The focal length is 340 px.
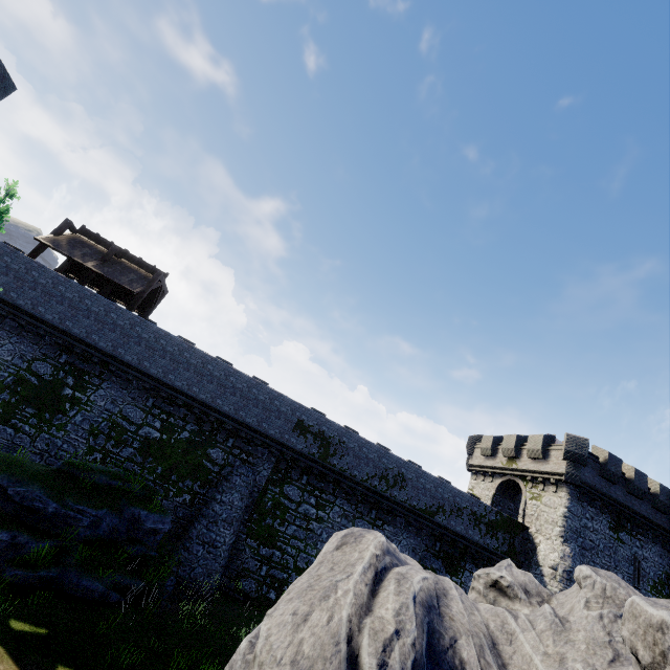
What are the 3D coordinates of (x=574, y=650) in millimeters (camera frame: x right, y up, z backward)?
(1602, -2114, -2244)

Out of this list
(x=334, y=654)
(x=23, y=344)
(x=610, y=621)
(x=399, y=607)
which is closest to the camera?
(x=334, y=654)

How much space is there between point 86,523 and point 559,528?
26.4 m

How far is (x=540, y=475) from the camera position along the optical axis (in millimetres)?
24672

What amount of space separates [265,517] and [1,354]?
16307 mm

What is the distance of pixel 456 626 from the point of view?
2305 millimetres

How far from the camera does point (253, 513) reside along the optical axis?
18.9 m

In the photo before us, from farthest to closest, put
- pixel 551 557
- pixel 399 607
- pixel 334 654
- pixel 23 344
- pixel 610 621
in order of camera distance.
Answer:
pixel 551 557, pixel 23 344, pixel 610 621, pixel 399 607, pixel 334 654

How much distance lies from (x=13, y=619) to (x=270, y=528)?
11.6 m

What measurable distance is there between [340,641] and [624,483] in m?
31.3

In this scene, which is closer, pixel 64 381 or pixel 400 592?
pixel 400 592

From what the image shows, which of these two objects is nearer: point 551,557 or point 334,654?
point 334,654

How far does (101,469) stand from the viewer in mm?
14422

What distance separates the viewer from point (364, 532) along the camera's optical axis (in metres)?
2.95

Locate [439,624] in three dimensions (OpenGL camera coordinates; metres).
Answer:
(0.69, -1.92, -2.23)

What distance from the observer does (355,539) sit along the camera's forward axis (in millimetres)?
2799

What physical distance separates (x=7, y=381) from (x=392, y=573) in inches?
881

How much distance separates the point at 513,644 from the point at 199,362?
64.6 ft

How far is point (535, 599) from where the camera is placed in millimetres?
3229

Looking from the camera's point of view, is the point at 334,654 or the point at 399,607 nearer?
the point at 334,654

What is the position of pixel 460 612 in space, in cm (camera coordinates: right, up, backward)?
(92, -204, -246)

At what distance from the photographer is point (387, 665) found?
5.85ft

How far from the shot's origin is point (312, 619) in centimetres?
195
